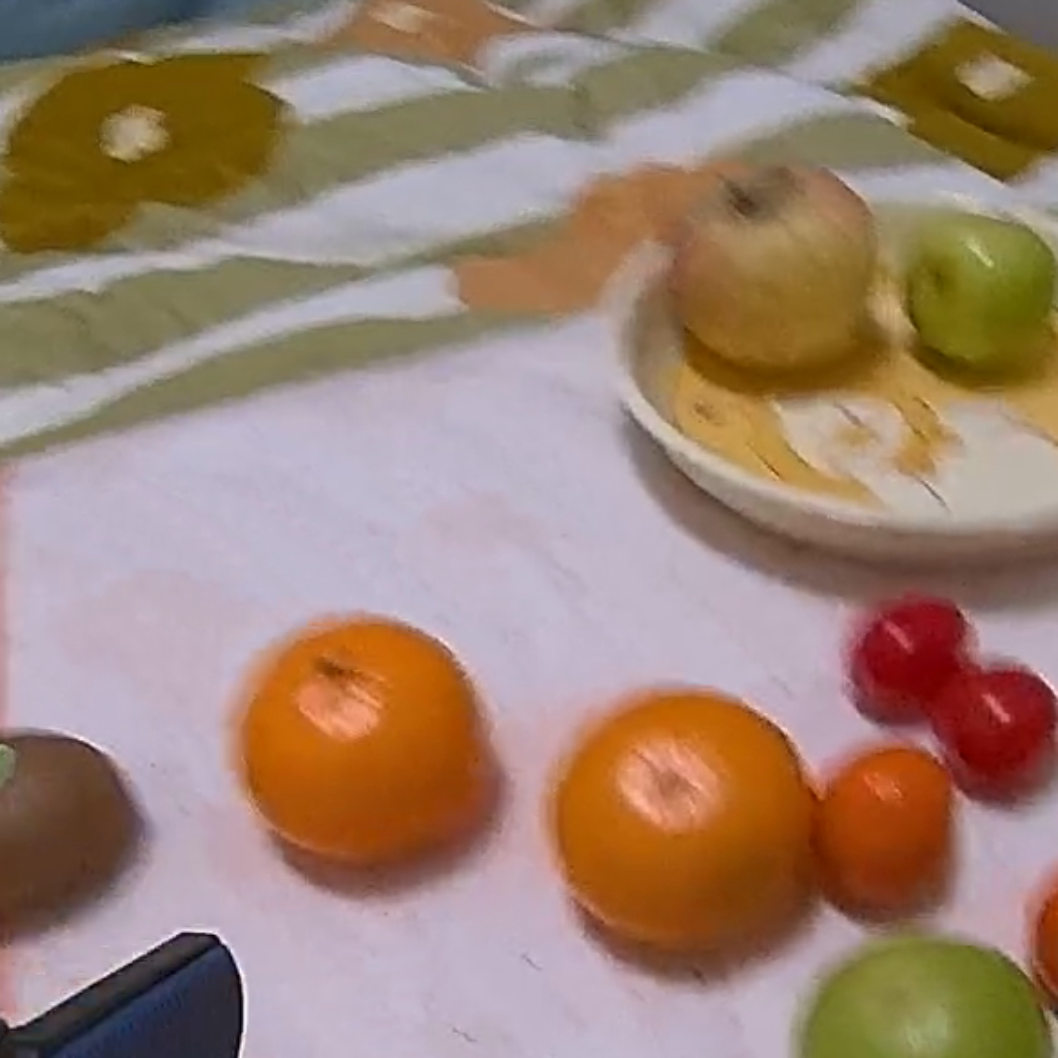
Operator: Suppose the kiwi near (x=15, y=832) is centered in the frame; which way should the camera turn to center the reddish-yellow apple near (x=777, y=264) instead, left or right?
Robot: right
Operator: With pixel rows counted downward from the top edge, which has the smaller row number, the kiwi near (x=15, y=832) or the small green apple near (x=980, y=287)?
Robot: the small green apple
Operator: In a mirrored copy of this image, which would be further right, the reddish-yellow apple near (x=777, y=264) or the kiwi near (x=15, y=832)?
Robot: the kiwi
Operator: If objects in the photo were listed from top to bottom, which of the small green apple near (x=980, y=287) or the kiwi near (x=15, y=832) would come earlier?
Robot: the small green apple
